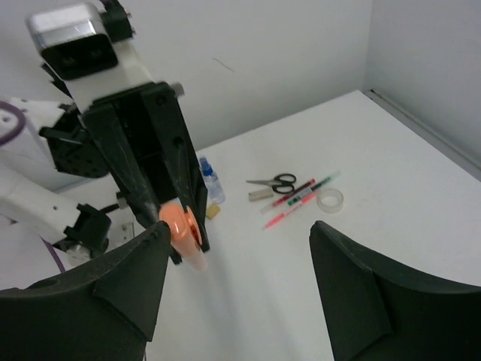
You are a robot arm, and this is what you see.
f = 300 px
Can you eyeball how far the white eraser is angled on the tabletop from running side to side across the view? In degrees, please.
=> 7
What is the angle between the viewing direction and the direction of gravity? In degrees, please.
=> 44
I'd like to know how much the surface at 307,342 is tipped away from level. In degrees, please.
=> 0
